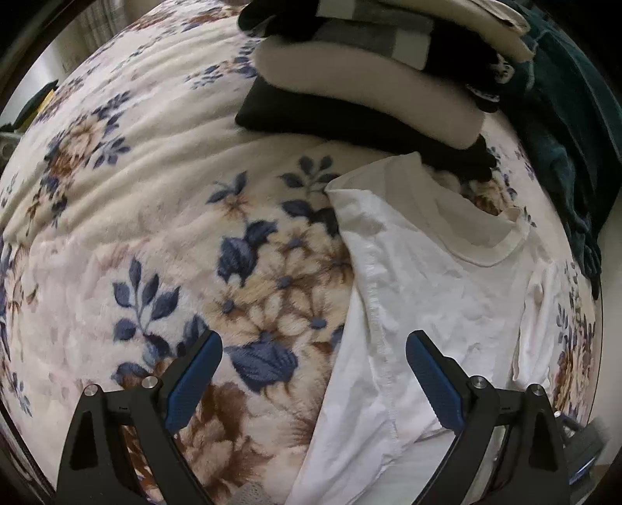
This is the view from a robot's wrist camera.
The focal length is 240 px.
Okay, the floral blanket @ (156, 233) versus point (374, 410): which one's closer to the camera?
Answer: Point (374, 410).
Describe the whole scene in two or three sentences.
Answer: A white long-sleeved top lies partly folded on a cream blanket printed with blue leaves and brown and tan flowers. Behind it is a stack of folded dark and light clothes, with a dark teal garment to the right. Two black gripper fingers with blue pads reach in from the bottom of the view.
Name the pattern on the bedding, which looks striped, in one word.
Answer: Floral
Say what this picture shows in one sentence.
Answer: A gripper with blue-padded fingers is held over a white top on a flower-patterned blanket, near a pile of folded clothes.
